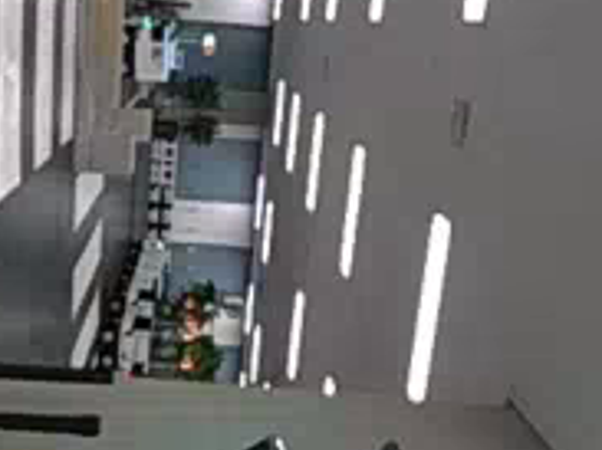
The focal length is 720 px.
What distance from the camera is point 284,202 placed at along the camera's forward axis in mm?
11023

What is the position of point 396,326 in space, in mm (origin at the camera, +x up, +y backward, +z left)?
(-714, -5230, -649)

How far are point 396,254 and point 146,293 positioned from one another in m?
5.878

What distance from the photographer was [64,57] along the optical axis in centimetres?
553.8

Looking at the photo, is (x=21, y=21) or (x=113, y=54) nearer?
(x=21, y=21)

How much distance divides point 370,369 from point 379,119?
205.2 centimetres

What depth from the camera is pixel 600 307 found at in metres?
2.832

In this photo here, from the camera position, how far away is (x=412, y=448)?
299.9 centimetres

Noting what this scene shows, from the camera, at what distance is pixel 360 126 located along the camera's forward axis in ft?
22.290

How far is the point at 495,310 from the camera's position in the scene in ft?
12.210

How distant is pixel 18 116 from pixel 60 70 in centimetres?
131.4

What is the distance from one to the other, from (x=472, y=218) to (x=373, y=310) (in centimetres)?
202.9

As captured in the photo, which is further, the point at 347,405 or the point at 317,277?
the point at 317,277

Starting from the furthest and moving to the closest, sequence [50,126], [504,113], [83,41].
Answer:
1. [83,41]
2. [50,126]
3. [504,113]

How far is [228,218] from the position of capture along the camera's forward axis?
46.484ft

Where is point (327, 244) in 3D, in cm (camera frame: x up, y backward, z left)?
(-20.2, -776.8, -25.2)

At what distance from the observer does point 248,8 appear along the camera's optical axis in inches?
532.80
